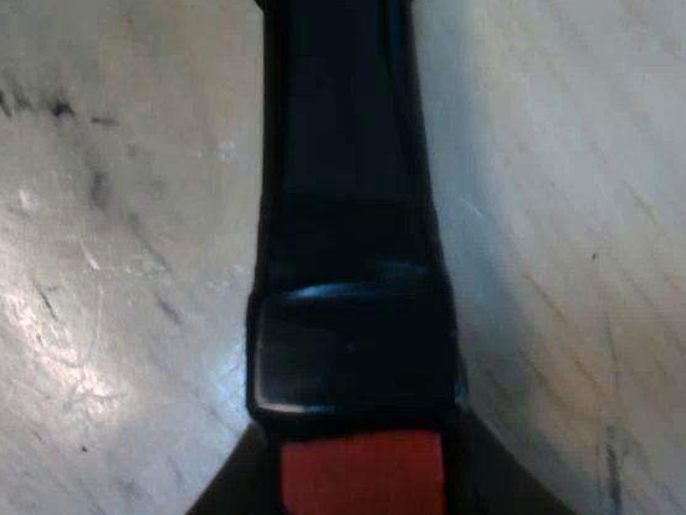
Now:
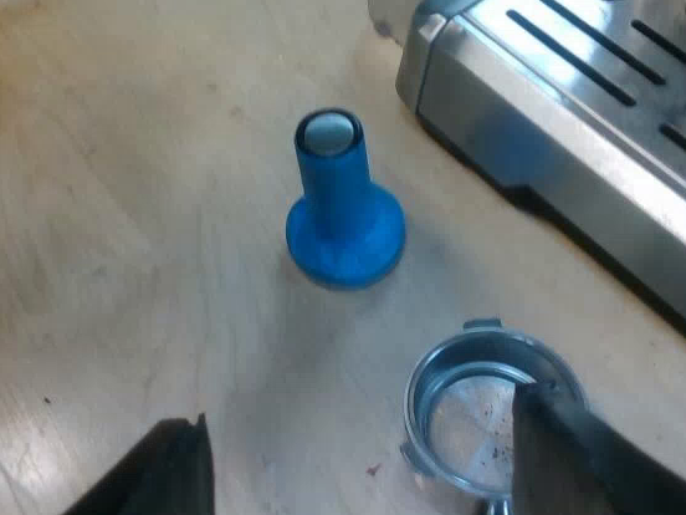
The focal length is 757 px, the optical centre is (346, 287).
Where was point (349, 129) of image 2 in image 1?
out of view
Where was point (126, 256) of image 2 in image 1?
out of view
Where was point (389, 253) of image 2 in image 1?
out of view
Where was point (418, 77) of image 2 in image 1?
out of view
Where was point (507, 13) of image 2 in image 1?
out of view
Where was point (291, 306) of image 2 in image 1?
out of view
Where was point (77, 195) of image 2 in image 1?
out of view
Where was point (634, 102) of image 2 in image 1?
out of view
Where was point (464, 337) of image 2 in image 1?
out of view
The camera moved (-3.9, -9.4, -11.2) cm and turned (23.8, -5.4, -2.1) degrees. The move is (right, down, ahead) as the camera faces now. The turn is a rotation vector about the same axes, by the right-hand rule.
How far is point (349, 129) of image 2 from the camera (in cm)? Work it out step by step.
In image 1: out of view, so can't triangulate
Depth ~ 27.0 cm
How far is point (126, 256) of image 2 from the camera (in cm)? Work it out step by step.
In image 1: out of view, so can't triangulate
Depth ~ 33.7 cm
